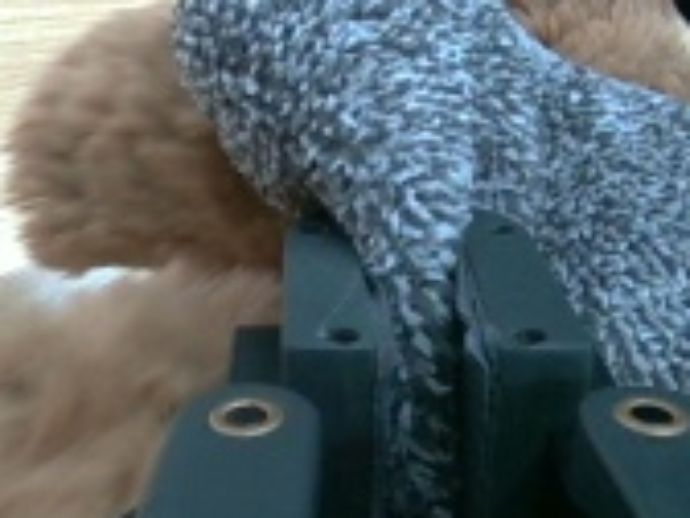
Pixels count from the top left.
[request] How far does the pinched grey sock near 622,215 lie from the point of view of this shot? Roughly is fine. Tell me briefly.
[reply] The camera is 5 inches from the pinched grey sock near 622,215.
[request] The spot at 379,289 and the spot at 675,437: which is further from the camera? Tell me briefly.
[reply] I'd go with the spot at 379,289.
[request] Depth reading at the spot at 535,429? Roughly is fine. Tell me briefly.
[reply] Its depth is about 3 inches.
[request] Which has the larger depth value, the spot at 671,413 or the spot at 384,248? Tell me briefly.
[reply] The more distant is the spot at 384,248.
